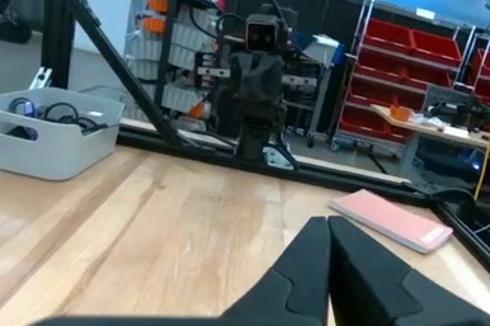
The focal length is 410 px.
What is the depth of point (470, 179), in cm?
339.6
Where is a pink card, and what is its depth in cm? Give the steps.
Location: (417, 231)
Opposite edges: (342, 198), (442, 243)
Size in pixels = √((442 − 342)² + (243 − 198)²) = 110 px
Real size ≈ 17.2 cm
Depth = focal length × real size ÷ size in pixels = 410 × 17.2 ÷ 110 = 64.1 cm
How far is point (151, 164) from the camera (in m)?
0.673
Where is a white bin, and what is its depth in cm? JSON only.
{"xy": [52, 157], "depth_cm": 52.4}
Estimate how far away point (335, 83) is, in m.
4.577
